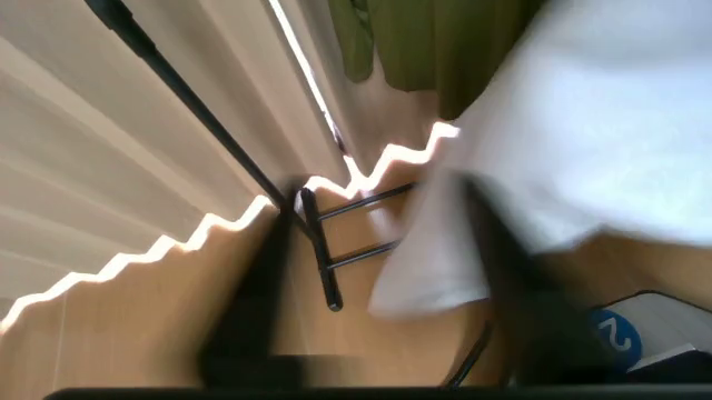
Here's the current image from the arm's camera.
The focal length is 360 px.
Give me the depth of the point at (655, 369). About 22.2in
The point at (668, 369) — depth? About 22.1in
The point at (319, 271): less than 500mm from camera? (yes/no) No
